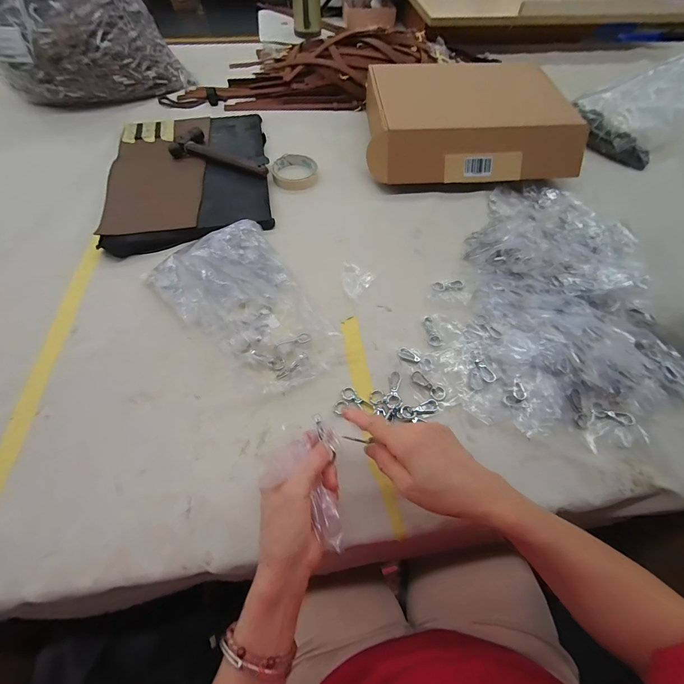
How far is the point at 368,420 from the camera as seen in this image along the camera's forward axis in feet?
0.975

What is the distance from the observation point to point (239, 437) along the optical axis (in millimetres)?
365

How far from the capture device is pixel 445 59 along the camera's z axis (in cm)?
76.7

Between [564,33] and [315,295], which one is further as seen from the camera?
[564,33]

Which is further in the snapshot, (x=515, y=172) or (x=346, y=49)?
(x=346, y=49)

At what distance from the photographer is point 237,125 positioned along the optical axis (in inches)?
26.77

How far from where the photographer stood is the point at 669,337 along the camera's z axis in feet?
1.579

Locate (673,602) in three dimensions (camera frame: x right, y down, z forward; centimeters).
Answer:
(26.1, 20.6, 25.8)

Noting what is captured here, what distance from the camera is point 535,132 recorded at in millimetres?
566

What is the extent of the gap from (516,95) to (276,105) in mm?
558

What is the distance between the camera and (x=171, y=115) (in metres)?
0.715

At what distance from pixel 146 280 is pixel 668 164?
1089mm

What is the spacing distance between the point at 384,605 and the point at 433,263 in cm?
50.2

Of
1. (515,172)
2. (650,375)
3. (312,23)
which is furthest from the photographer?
(312,23)

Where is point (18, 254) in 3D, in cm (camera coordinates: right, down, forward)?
(-53.8, -14.5, 54.5)

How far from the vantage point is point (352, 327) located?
1.458 ft

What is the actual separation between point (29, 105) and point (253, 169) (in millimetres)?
579

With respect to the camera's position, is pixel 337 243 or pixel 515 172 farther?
pixel 515 172

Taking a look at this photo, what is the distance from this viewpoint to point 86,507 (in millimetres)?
327

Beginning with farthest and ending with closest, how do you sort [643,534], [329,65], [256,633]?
[329,65] > [643,534] > [256,633]

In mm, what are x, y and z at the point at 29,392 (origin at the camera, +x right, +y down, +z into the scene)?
(-372, 60, 390)

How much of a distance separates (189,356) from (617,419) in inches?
20.85

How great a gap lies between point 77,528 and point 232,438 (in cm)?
16.0
